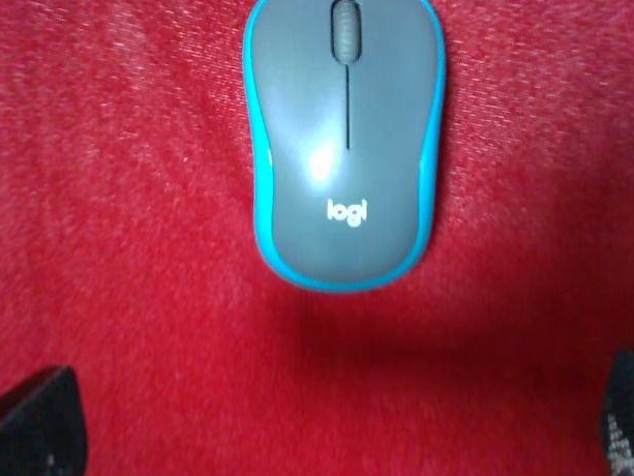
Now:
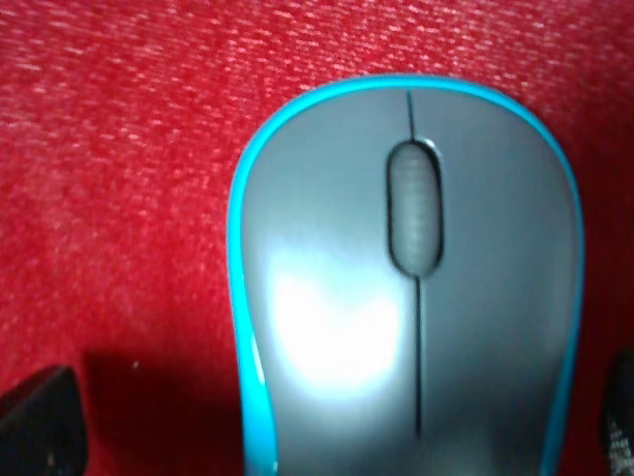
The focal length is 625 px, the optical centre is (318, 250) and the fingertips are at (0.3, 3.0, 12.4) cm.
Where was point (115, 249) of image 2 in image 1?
[173, 83]
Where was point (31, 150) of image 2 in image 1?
[125, 20]
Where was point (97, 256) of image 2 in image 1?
[163, 87]
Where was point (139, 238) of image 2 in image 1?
[187, 76]
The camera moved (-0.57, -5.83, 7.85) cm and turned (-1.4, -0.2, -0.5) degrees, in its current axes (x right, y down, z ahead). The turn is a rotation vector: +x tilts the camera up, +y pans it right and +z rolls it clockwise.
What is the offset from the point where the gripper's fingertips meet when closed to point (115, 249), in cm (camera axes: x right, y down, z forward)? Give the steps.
Same point in image 1: (173, 83)
Lens distortion: small
With the camera's turn undone = (173, 83) rotated by (1.4, 0.2, 0.5) degrees = (176, 65)
Parallax in y = 65 - 249 = -184 px
Pixels from centre = 65 - 250 = -185 px
Depth = (focal length * move down - pixels from centre * move ahead) / parallax = (625 * (-5.83) - (-185) * 7.85) / (-184) = (-3643.75 - (-1452.25)) / (-184) = -2191.5 / (-184) = 11.9 cm
Right of the camera = (x - centre x) * depth / focal length = (115 - 318) * 11.9 / 625 = -3.9 cm
Down from the camera = (y - centre y) * depth / focal length = (249 - 250) * 11.9 / 625 = 0.0 cm
From the fingertips = (right, down, depth) - fingertips = (-3.9, 0.0, 11.9) - (0.3, 3.0, 12.4) = (-4.2, -3.0, -0.5) cm
Would closing now pinch that exact spot? no
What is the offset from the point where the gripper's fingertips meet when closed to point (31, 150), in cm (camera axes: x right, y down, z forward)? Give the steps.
Same point in image 1: (125, 20)
Lens distortion: small
With the camera's turn undone = (125, 20) rotated by (1.4, 0.2, 0.5) degrees = (128, 1)
Parallax in y = 1 - 150 = -149 px
Pixels from centre = 1 - 250 = -249 px
Depth = (focal length * move down - pixels from centre * move ahead) / parallax = (625 * (-5.83) - (-249) * 7.85) / (-149) = (-3643.75 - (-1954.65)) / (-149) = -1689.1 / (-149) = 11.3 cm
Right of the camera = (x - centre x) * depth / focal length = (31 - 318) * 11.3 / 625 = -5.2 cm
Down from the camera = (y - centre y) * depth / focal length = (150 - 250) * 11.3 / 625 = -1.8 cm
From the fingertips = (right, down, depth) - fingertips = (-5.2, -1.8, 11.3) - (0.3, 3.0, 12.4) = (-5.5, -4.8, -1.1) cm
Would closing now pinch that exact spot? no
